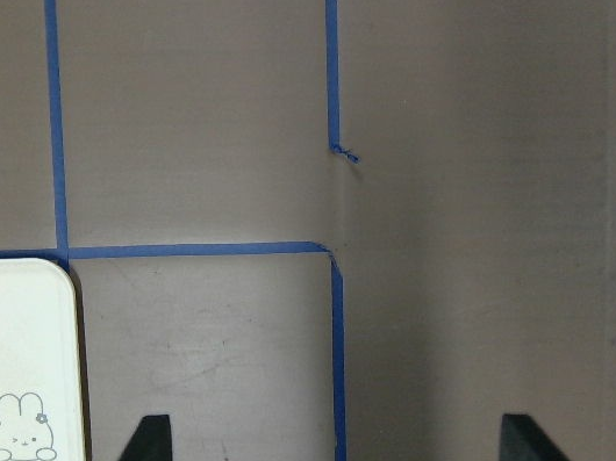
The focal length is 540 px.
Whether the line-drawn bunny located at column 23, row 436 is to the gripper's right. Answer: no
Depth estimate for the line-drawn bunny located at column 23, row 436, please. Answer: about 0.482 m
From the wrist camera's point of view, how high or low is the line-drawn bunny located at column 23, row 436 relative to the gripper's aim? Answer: 0.161 m down
